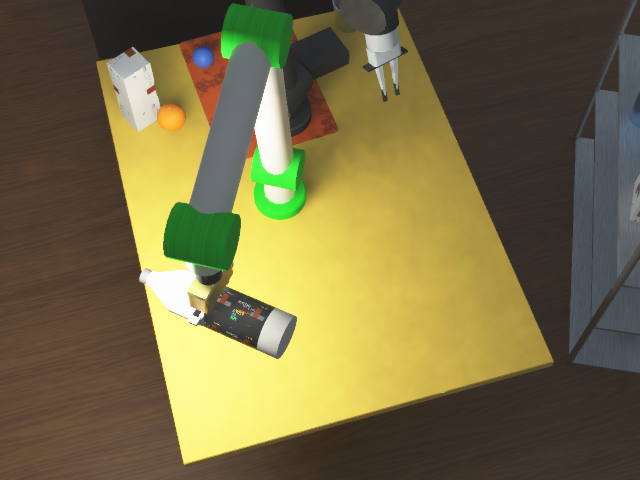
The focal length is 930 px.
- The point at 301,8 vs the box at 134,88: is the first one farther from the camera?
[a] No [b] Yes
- b
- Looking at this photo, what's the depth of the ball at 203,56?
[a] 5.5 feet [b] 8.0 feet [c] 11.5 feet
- b
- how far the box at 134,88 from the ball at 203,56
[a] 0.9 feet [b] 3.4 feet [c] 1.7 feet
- a
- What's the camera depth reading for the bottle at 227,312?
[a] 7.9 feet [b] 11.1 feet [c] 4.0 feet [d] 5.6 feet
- d
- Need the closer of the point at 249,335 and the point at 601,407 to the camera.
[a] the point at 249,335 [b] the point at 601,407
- a
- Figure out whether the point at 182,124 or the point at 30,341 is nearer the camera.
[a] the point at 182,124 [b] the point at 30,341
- a
